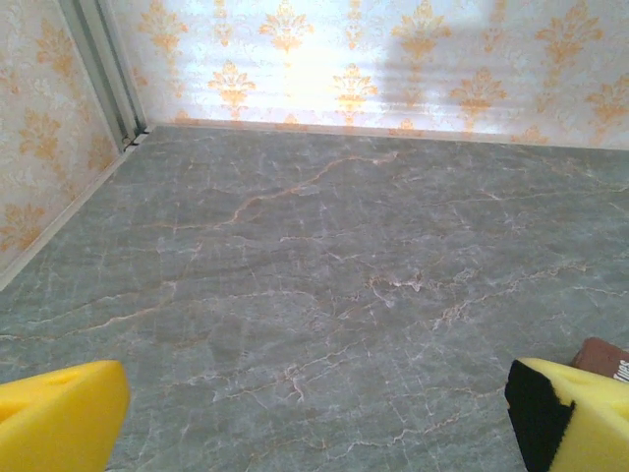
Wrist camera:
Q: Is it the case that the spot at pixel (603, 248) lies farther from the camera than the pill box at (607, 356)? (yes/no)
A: Yes
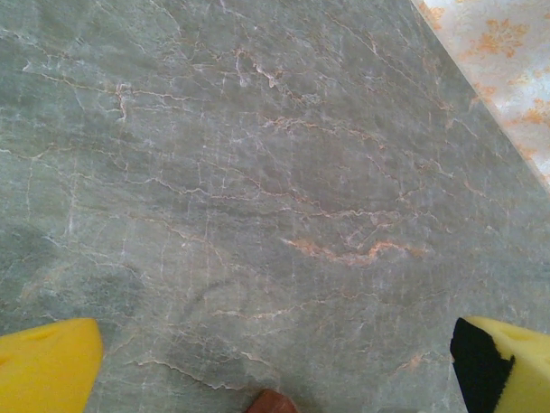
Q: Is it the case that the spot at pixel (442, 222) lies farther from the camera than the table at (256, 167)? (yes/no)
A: Yes
